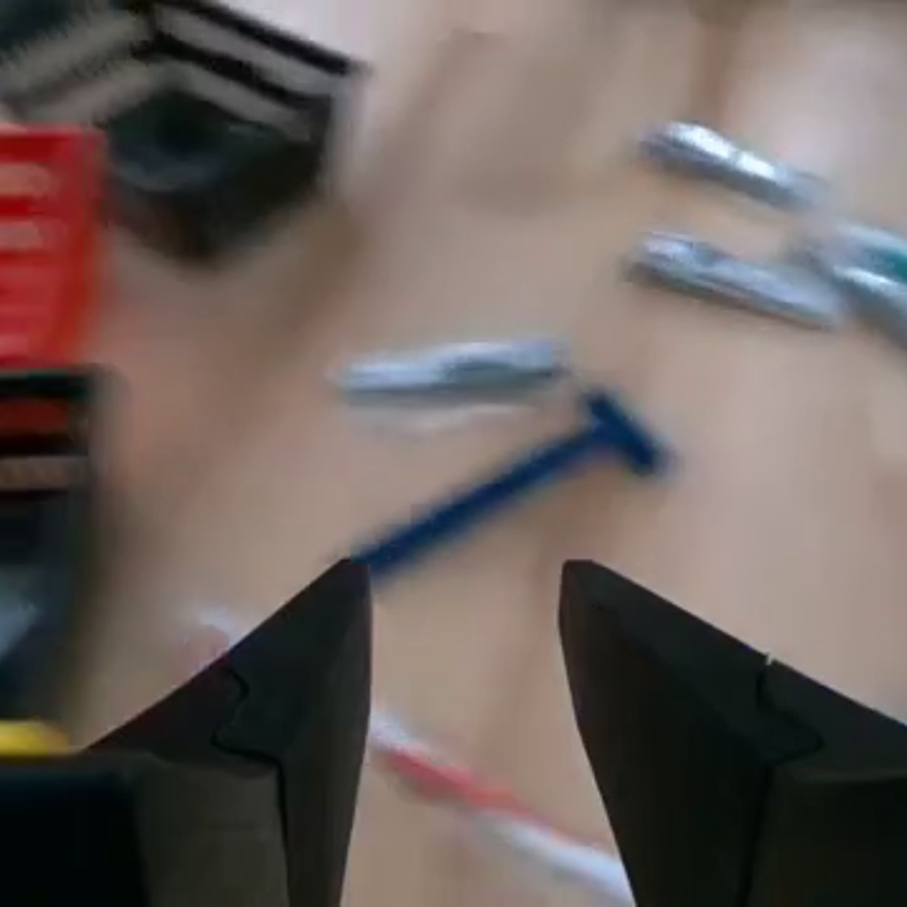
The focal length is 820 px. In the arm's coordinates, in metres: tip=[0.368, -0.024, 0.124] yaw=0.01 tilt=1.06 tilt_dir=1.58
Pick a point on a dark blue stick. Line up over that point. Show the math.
Dark blue stick: pixel (610, 437)
Going straight down, the gripper lands at: (441, 867)
Error right in the picture ≈ 0.062 m
Error up in the picture ≈ 0.130 m
Picture right, in the arm's axes = (cos(yaw), sin(yaw)) = (cos(0.01), sin(0.01)) = (1.000, 0.010)
Picture up, in the arm's axes = (-sin(yaw), cos(yaw)) = (-0.010, 1.000)
Move = error right * picture right + error up * picture up = 0.062 * (1.000, 0.010) + 0.130 * (-0.010, 1.000) = (0.061, 0.131) m
New position = tip + move = (0.368, -0.024) + (0.061, 0.131) = (0.429, 0.107) m
Distance to move = sqrt(0.061^2 + 0.131^2) = 0.145 m
Lined up to begin with (within 0.02 m)? 0.145 >= 0.02, so no
